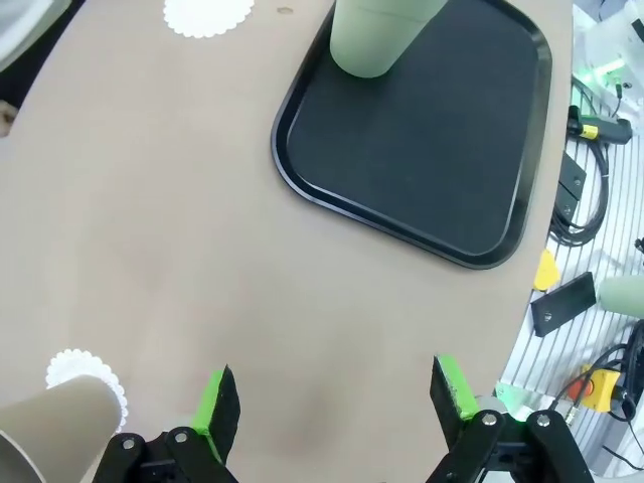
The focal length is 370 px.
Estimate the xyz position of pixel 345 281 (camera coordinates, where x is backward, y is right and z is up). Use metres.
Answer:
(-0.318, 0.023, -0.031)

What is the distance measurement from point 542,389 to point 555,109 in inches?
17.07

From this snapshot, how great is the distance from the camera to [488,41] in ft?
1.14

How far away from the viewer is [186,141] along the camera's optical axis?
30.4cm

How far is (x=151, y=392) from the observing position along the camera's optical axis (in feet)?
0.96

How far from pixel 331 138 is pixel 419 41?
5.99 inches

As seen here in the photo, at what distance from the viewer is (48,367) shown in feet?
0.91

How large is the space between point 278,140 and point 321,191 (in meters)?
0.06

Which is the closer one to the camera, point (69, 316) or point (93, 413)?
point (93, 413)

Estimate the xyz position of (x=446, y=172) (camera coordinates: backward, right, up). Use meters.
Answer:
(-0.331, 0.122, 0.070)

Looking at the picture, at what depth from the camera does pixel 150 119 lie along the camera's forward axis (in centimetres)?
29.9

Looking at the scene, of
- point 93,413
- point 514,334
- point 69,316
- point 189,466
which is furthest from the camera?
point 514,334

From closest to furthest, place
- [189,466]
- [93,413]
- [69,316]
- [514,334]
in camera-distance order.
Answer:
[189,466]
[93,413]
[69,316]
[514,334]

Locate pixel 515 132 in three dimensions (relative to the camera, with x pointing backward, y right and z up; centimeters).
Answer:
(-34.6, 21.4, 12.4)

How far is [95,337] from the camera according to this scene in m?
0.29

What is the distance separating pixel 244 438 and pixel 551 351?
49.9 centimetres

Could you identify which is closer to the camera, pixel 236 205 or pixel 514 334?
pixel 236 205

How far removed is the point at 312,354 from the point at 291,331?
28mm

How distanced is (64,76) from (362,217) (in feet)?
1.13

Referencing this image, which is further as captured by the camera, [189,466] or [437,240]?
[437,240]

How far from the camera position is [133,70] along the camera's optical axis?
0.30m

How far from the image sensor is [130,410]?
0.947ft

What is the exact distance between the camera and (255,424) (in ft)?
1.00
